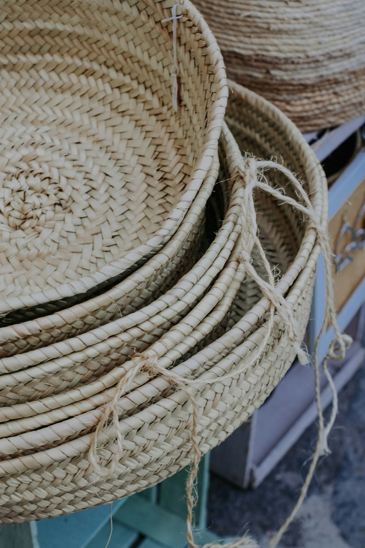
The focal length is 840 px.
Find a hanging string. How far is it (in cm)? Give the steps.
Position in the image: (175, 45)
Edge pixels: (173, 6), (176, 111)
Size in pixels = √((176 - 173)² + (111 - 6)²) = 105 px
Real size ≈ 8.5 cm
Distance from the camera = focal length · real size / size in pixels = 840 · 8.5 / 105 = 68.0 cm
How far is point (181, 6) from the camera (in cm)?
64.7
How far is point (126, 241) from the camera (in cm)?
66.2
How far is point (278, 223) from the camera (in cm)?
74.5
